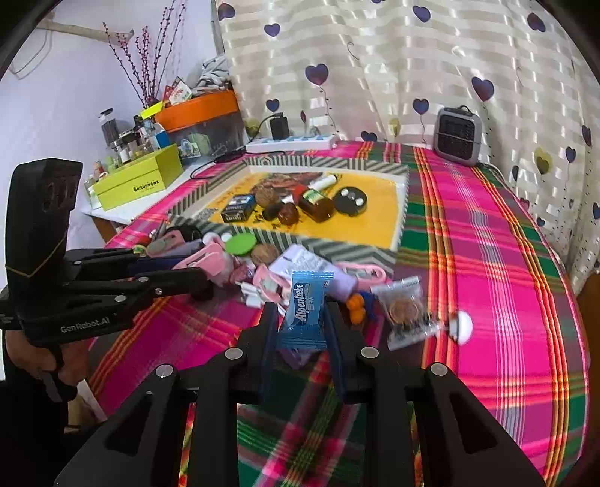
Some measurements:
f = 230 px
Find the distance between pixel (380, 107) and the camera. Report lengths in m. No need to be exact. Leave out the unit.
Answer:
0.50
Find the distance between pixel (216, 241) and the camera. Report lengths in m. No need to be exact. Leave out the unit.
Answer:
0.23
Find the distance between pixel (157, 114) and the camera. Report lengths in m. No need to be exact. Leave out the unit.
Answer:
0.57
